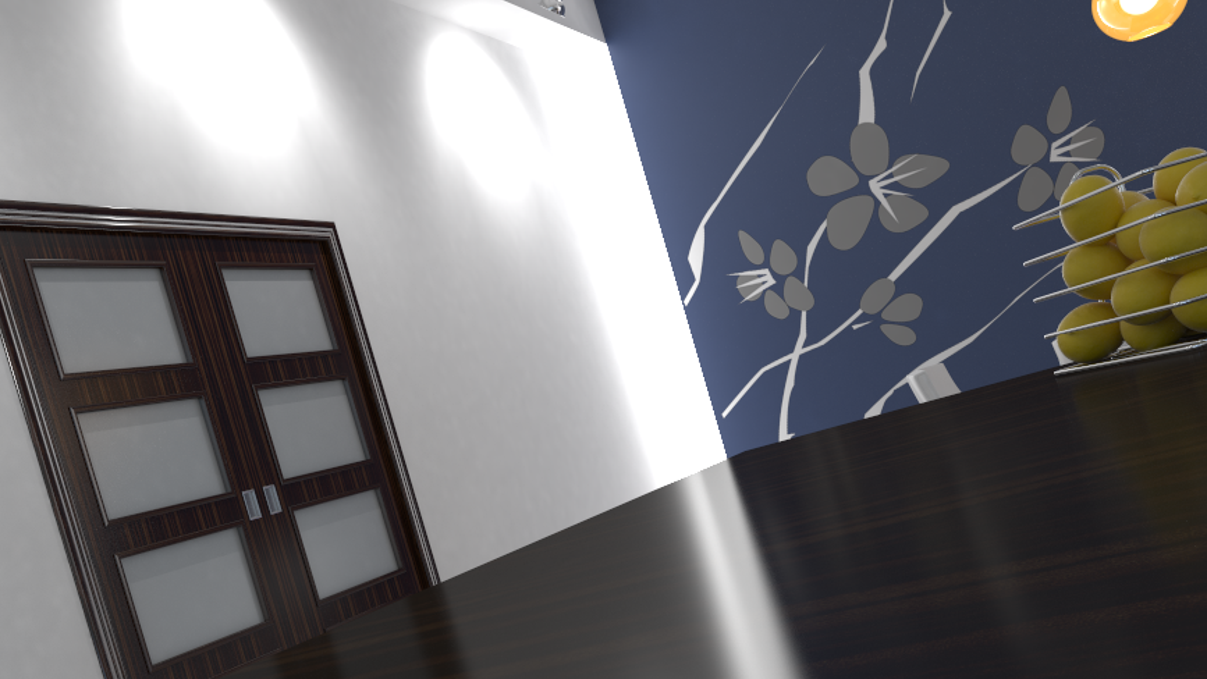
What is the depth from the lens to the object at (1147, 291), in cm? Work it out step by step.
Opposite edges: (1157, 267), (1128, 321)
Real span across the view ≈ 5.0 cm
Span in the image = √((1157 − 1128)² + (321 − 267)²) = 61 px
Focal length ≈ 1230 px
Depth = focal length × real span / span in the image = 1230 × 5.0 / 61 = 100.8 cm
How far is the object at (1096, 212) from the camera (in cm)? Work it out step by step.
Opposite edges: (1088, 174), (1088, 238)
Real span across the view ≈ 5.4 cm
Span in the image = 238 − 174 = 64 px
Depth = focal length × real span / span in the image = 1230 × 5.4 / 64 = 103.8 cm
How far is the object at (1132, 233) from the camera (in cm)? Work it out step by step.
Opposite edges: (1163, 200), (1130, 259)
Real span across the view ≈ 5.6 cm
Span in the image = √((1163 − 1130)² + (259 − 200)²) = 68 px
Depth = focal length × real span / span in the image = 1230 × 5.6 / 68 = 101.3 cm
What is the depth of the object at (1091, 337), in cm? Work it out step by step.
Opposite edges: (1056, 336), (1122, 336)
Real span across the view ≈ 5.8 cm
Span in the image = 1122 − 1056 = 66 px
Depth = focal length × real span / span in the image = 1230 × 5.8 / 66 = 108.1 cm
